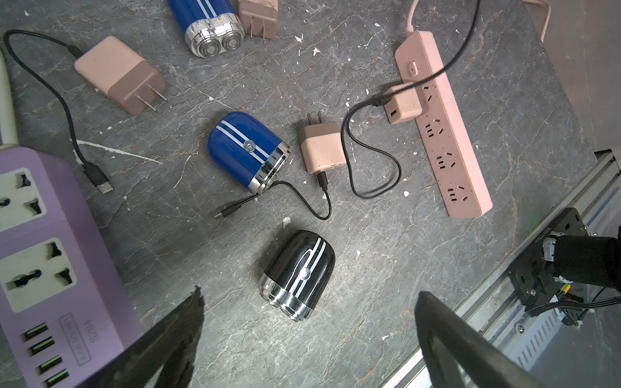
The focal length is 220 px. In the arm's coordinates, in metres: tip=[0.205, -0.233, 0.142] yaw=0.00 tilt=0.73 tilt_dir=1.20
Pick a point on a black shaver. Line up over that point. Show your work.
Black shaver: at (296, 275)
Where the gripper would land: (274, 271)
Error right in the picture ~ 0.019 m
Error up in the picture ~ -0.003 m
Picture right, in the arm's axes = (cos(yaw), sin(yaw)) = (cos(0.00), sin(0.00)) = (1.000, 0.000)
Picture up, in the arm's axes = (-sin(yaw), cos(yaw)) = (0.000, 1.000)
Move = error right * picture right + error up * picture up = 0.019 * (1.000, 0.000) + (-0.003) * (0.000, 1.000) = (0.019, -0.003) m
Target = tip + move = (0.205, -0.233) + (0.019, -0.003) = (0.224, -0.236) m
Length of the move = sqrt(0.019**2 + (-0.003)**2) = 0.019 m
Lined up to begin with (within 0.02 m)? 0.019 < 0.02, so yes
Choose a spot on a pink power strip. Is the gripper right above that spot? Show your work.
Pink power strip: at (441, 125)
Where the gripper would land: (274, 271)
Error right in the picture ~ 0.203 m
Error up in the picture ~ 0.154 m
Picture right, in the arm's axes = (cos(yaw), sin(yaw)) = (cos(0.00), sin(0.00)) = (1.000, 0.000)
Picture up, in the arm's axes = (-sin(yaw), cos(yaw)) = (0.000, 1.000)
Move = error right * picture right + error up * picture up = 0.203 * (1.000, 0.000) + 0.154 * (0.000, 1.000) = (0.203, 0.154) m
Target = tip + move = (0.205, -0.233) + (0.203, 0.154) = (0.408, -0.079) m
Length of the move = sqrt(0.203**2 + 0.154**2) = 0.255 m
Lined up (within 0.02 m)? 0.255 >= 0.02, so no
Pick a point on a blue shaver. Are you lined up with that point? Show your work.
Blue shaver: at (249, 151)
Where the gripper would land: (274, 271)
Error right in the picture ~ -0.027 m
Error up in the picture ~ 0.097 m
Picture right, in the arm's axes = (cos(yaw), sin(yaw)) = (cos(0.00), sin(0.00)) = (1.000, 0.000)
Picture up, in the arm's axes = (-sin(yaw), cos(yaw)) = (0.000, 1.000)
Move = error right * picture right + error up * picture up = -0.027 * (1.000, 0.000) + 0.097 * (0.000, 1.000) = (-0.027, 0.097) m
Target = tip + move = (0.205, -0.233) + (-0.027, 0.097) = (0.178, -0.136) m
Length of the move = sqrt((-0.027)**2 + 0.097**2) = 0.101 m
Lined up (within 0.02 m)? 0.101 >= 0.02, so no
